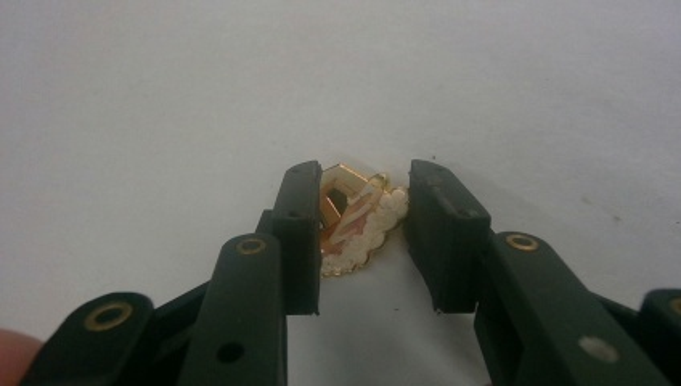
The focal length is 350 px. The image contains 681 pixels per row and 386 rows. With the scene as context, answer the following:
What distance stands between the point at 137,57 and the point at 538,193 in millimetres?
175

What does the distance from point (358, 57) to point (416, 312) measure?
9.6 centimetres

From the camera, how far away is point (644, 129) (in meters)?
0.109

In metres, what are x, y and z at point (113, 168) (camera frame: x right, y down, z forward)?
(-0.093, -0.010, 0.142)

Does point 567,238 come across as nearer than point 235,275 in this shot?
No

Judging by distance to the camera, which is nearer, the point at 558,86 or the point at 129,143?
the point at 558,86

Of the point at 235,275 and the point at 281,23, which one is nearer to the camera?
the point at 235,275

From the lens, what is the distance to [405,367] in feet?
0.327

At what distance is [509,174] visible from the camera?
0.112 m

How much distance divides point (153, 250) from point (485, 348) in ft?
0.371

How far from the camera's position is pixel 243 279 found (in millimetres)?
63

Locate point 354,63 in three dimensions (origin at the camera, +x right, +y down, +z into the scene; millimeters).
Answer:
(6, -50, 136)

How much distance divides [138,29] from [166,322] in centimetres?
15.8

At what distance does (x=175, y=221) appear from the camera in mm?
129

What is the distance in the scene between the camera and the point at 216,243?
0.123 m

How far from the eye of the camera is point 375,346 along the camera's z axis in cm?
10.3

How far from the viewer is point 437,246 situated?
0.079m

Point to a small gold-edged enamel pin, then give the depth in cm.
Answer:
[354, 221], 9.6 cm
